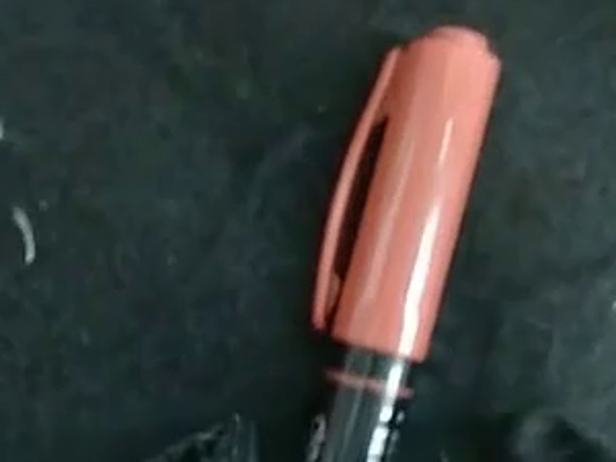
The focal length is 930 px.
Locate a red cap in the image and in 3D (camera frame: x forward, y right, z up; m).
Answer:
[411,183], at (0.129, 0.014, 0.006)

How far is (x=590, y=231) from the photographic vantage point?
139 mm

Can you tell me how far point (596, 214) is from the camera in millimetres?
139

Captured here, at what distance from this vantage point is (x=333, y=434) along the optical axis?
128 millimetres

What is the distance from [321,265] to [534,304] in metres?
0.032

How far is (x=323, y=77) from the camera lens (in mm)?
138

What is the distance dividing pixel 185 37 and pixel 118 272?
0.035 meters

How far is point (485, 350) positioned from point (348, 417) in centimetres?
2.4

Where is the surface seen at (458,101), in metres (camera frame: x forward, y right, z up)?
(0.130, 0.021, 0.018)

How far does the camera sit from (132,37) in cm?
13.6

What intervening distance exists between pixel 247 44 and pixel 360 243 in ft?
0.110

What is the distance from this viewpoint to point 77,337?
0.132 m

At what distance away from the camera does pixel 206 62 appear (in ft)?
0.447

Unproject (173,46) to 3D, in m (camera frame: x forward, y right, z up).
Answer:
(0.136, -0.019, 0.027)

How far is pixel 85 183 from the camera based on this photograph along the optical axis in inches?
5.26
